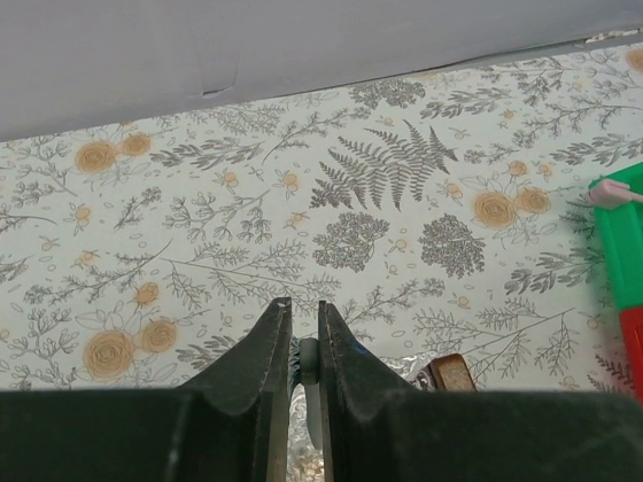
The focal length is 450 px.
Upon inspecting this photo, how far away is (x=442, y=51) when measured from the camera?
51.8cm

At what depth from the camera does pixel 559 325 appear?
0.37m

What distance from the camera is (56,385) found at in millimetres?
336

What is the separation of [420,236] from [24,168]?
386mm

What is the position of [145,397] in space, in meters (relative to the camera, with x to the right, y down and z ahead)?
(-0.013, 0.012, 0.033)

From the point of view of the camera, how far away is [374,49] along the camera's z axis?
1.621ft

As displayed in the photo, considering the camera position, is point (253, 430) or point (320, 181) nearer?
point (253, 430)

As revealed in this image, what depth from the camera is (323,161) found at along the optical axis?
0.45 meters

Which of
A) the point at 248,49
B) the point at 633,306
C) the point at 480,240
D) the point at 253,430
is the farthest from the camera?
the point at 248,49

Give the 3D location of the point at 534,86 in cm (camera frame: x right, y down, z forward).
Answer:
(23.4, -16.9, 50.2)

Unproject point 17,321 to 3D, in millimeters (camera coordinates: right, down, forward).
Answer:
(-250, 66, 359)

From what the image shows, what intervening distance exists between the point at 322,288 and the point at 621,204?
259mm

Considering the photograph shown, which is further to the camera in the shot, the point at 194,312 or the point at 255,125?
the point at 255,125

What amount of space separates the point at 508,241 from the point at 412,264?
9.2cm

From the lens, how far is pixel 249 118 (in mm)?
467

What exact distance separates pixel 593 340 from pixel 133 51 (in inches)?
18.73

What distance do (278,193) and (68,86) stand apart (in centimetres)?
22.8

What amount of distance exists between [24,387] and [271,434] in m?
0.35

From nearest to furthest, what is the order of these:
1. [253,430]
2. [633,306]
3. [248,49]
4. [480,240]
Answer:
[253,430]
[633,306]
[480,240]
[248,49]

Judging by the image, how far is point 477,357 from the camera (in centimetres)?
35.8

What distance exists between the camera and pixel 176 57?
17.12 inches

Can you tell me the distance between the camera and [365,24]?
464 millimetres

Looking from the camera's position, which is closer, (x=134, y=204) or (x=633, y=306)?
(x=633, y=306)
